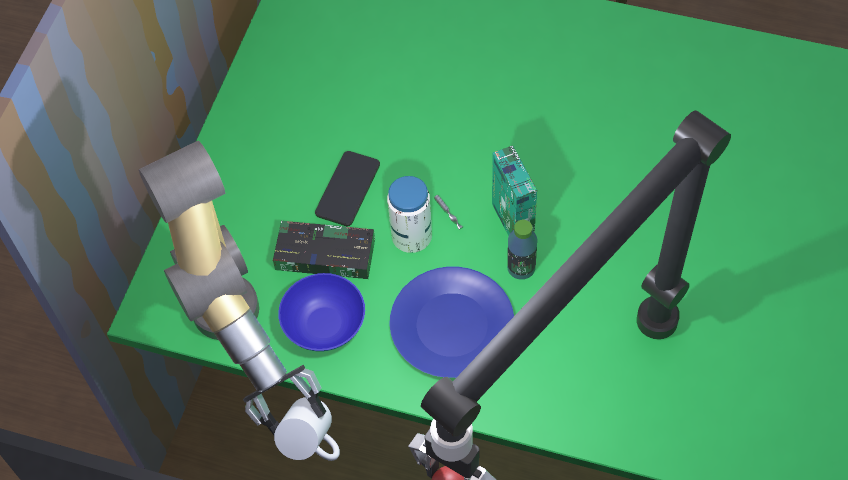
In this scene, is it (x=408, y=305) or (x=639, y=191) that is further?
(x=408, y=305)

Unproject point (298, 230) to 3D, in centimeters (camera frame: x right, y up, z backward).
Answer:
(-22.1, 1.7, -241.5)

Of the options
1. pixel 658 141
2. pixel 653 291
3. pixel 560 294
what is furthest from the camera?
pixel 658 141

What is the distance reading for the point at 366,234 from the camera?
2406 millimetres

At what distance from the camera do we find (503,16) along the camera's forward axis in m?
2.69

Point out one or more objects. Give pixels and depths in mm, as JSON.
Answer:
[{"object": "plate", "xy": [447, 319], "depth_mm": 2351}, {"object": "box", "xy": [324, 249], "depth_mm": 2394}]

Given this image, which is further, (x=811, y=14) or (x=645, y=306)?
(x=811, y=14)

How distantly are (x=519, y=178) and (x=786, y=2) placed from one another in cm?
165.6

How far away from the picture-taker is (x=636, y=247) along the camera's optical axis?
2.41 meters

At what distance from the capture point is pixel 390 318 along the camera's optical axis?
7.678ft

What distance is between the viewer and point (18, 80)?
2028mm

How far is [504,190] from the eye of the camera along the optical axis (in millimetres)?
2341

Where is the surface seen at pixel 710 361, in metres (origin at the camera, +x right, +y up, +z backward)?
(0.479, -0.203, -2.297)

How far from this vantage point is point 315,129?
8.424 feet

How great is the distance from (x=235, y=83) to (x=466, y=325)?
684mm

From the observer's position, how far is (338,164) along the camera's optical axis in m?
2.52

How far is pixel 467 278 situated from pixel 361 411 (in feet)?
2.67

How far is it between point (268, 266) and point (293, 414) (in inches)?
15.70
